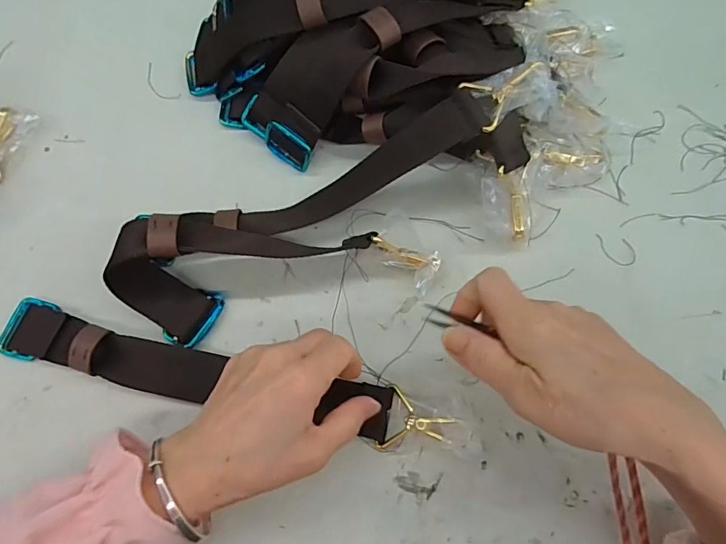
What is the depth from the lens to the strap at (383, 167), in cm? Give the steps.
Edges: (106, 288), (523, 118)
Actual size parallel to the image plane ≈ 32.2 cm
Size in the image = sqrt((523 - 106)^2 + (288 - 118)^2) = 450 px
Focal length ≈ 460 px
Distance = focal length * actual size / size in the image = 460 * 32.2 / 450 = 32.9 cm
